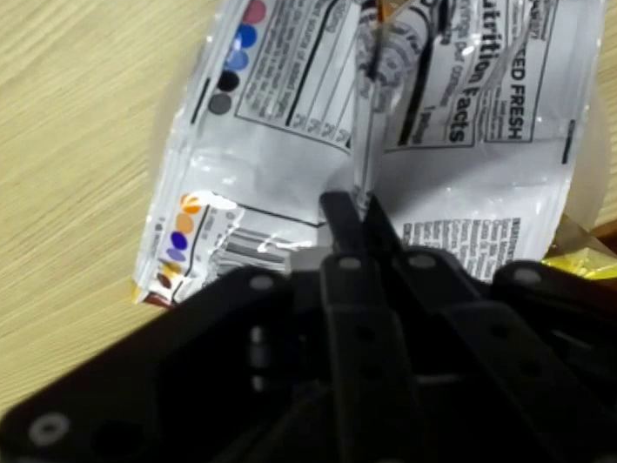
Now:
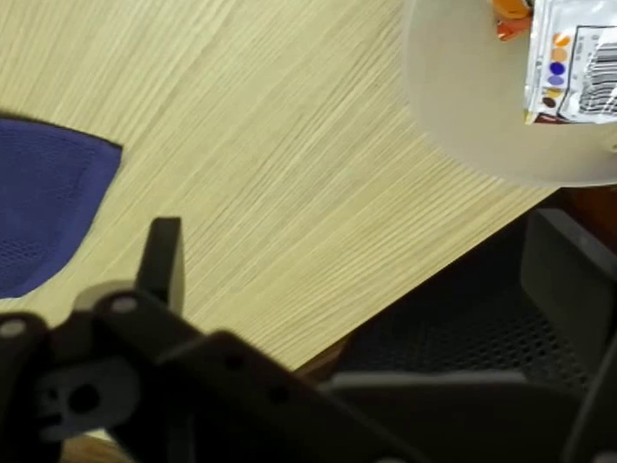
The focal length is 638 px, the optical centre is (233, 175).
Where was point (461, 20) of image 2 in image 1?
hidden
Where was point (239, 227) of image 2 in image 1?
[4, 274]
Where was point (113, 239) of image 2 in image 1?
out of view
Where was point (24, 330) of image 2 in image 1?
on the gripper
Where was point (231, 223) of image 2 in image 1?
out of view
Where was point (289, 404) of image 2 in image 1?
on the gripper
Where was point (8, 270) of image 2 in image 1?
out of view
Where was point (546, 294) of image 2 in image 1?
on the gripper
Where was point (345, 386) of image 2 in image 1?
on the gripper
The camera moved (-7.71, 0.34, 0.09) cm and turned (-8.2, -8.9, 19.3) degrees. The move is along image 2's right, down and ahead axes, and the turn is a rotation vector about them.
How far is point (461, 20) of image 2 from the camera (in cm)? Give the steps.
In image 1: hidden, so can't triangulate
Depth by eye ≈ 35.1 cm
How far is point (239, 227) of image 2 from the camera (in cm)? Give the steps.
In image 1: (4, 274)
Lens distortion: small
Corrected for the turn = (4, 274) rotated by (8.2, 8.9, -19.3) degrees = (140, 231)
Disparity in x = 140 − 239 = -99 px
Pixels from centre = 140 − 233 = -93 px
Depth = (focal length × move right − pixels from centre × move ahead) / disparity = (638 × (-7.71) − (-93) × 0.09) / (-99) = (-4918.98 − (-8.37)) / (-99) = -4910.61 / (-99) = 49.6 cm
